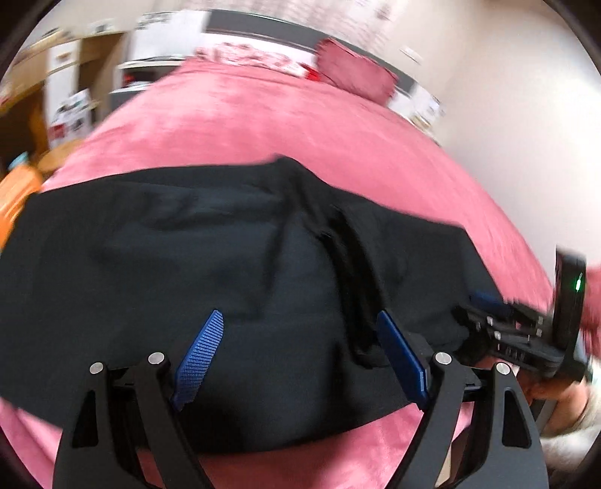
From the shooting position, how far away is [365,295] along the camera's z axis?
0.156 m

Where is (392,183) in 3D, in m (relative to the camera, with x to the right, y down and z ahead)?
(0.165, -0.121, 0.383)

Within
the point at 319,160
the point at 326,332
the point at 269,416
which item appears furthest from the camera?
the point at 319,160

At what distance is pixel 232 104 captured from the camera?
399 millimetres

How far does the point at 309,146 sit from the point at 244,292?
0.290m

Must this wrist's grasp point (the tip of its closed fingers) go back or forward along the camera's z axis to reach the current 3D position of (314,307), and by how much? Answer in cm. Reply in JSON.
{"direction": "forward", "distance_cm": 3.2}

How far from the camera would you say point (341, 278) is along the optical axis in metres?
0.177

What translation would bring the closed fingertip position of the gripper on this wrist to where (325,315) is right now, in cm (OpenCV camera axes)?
(1.8, 1.1, 3.0)

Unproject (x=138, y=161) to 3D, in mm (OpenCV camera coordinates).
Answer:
(-194, -107, 212)

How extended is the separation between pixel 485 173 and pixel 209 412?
232.3 cm

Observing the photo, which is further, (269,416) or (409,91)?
(409,91)

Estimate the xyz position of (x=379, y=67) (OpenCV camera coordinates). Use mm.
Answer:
(633, -1461, 1340)

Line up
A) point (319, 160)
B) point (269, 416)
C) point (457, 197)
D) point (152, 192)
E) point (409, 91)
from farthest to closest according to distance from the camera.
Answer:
1. point (409, 91)
2. point (457, 197)
3. point (319, 160)
4. point (152, 192)
5. point (269, 416)

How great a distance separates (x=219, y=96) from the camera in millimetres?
421

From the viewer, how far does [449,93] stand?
1631mm

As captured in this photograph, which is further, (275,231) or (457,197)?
(457,197)

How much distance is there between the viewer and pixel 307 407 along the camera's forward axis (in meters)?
0.115

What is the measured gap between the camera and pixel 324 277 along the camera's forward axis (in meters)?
0.182

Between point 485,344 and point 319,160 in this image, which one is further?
point 319,160

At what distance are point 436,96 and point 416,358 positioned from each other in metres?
2.679

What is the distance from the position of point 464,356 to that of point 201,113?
50.9 cm

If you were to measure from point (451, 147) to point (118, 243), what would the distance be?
254.4cm

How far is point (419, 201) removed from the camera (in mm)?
382

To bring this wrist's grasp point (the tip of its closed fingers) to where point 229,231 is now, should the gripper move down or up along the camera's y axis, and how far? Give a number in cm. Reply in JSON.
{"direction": "up", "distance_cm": 5.0}

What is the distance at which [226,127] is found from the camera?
31.4 cm

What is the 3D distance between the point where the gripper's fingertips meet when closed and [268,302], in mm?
33

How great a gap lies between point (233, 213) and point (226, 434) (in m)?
0.165
